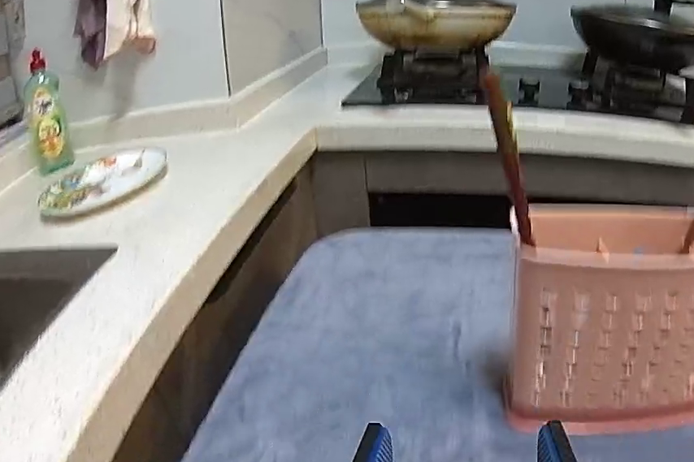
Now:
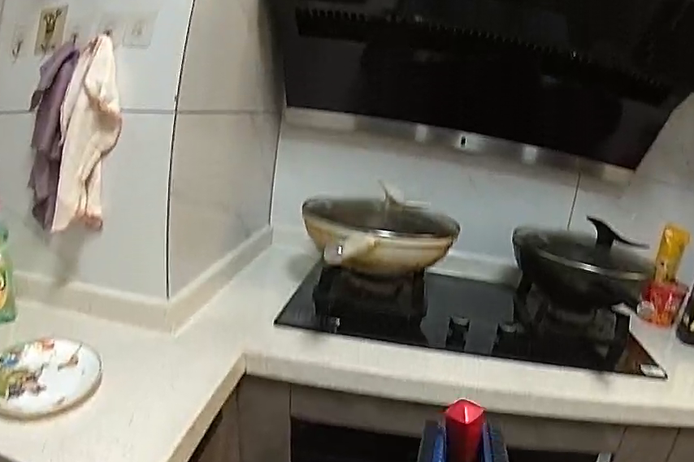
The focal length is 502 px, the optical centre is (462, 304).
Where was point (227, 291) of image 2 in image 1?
[288, 96]
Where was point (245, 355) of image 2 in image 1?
[315, 130]
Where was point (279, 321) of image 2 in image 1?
[345, 103]
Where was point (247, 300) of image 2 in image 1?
[310, 98]
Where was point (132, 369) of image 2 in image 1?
[199, 157]
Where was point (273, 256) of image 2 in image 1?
[330, 72]
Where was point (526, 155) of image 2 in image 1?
out of view
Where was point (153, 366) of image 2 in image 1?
[221, 151]
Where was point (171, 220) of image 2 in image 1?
[225, 20]
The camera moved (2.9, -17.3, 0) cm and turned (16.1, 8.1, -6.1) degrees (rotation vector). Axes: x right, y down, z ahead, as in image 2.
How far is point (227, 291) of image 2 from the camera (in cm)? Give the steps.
In image 1: (288, 96)
Lens distortion: too large to triangulate
Depth by eye ≈ 93.0 cm
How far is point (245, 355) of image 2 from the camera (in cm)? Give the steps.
In image 1: (315, 130)
Lens distortion: too large to triangulate
Depth by eye ≈ 73.9 cm
